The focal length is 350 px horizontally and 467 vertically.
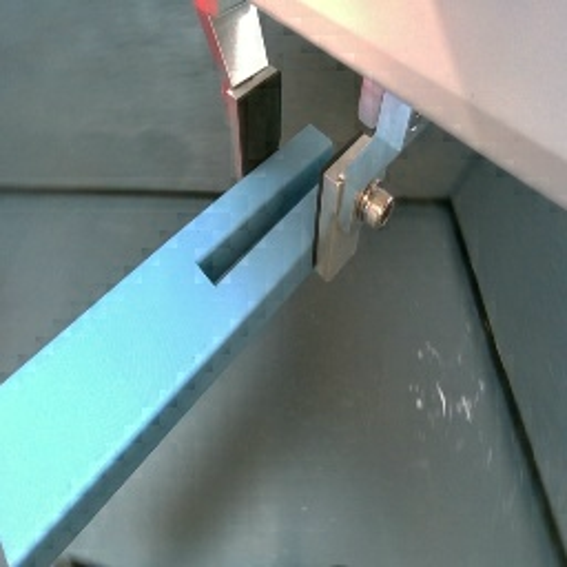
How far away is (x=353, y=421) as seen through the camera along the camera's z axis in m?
0.214

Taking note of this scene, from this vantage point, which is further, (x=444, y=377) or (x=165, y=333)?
(x=444, y=377)

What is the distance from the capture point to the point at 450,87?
0.064 metres

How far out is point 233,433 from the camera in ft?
0.687

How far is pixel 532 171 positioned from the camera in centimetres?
6.0

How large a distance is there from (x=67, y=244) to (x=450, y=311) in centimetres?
29.6

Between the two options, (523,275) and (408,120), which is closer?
(408,120)

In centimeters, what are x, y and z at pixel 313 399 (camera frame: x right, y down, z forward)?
(2.3, 5.6, 22.0)

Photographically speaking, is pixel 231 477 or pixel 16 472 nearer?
pixel 16 472

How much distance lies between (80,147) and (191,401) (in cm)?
24.7

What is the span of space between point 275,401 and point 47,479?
14.2 cm

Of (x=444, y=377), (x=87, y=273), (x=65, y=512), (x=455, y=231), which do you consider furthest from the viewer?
(x=455, y=231)

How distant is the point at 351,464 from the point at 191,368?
0.433 feet

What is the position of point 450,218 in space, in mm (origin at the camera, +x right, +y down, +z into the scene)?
(148, -42, 294)

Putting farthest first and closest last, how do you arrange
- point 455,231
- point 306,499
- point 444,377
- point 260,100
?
point 455,231, point 444,377, point 306,499, point 260,100

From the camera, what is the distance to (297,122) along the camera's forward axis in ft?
0.917

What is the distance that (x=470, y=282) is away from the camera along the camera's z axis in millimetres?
264

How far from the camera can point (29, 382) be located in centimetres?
10.2

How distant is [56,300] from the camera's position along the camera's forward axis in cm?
24.8

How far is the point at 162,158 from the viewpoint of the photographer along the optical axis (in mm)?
286

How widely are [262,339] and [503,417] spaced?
159 mm

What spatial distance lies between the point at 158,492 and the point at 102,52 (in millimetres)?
250

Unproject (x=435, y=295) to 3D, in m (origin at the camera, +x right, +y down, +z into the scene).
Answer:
(0.119, 0.007, 0.258)
